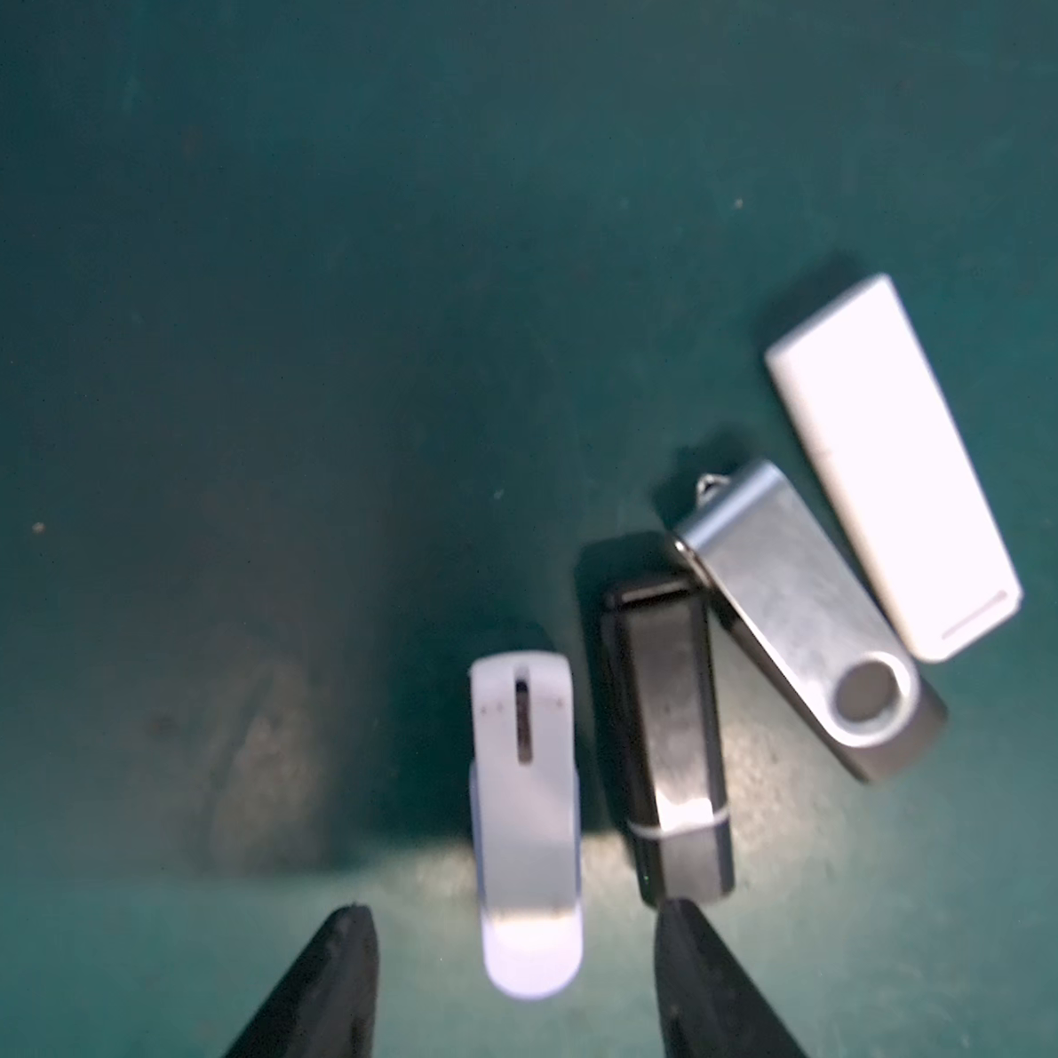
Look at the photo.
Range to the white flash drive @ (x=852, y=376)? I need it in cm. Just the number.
8.9
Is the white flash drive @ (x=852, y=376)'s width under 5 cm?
Yes.
